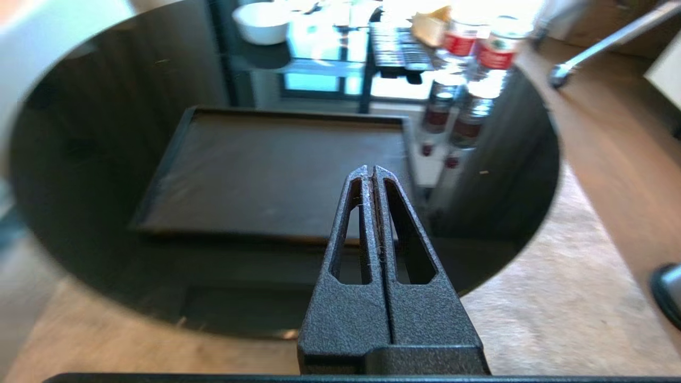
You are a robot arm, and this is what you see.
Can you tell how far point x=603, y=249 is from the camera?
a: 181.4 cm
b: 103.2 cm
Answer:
b
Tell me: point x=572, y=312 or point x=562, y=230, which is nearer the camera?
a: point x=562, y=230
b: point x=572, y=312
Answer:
b
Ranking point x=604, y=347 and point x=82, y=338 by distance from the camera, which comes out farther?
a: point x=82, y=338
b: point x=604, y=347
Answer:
b
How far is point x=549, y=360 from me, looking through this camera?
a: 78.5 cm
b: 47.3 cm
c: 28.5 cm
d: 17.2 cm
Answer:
a
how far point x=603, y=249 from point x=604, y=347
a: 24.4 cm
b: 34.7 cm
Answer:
b
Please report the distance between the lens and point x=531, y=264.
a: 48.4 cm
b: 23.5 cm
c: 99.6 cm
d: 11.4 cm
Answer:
c
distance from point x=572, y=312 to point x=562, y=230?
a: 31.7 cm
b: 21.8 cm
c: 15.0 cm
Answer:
a
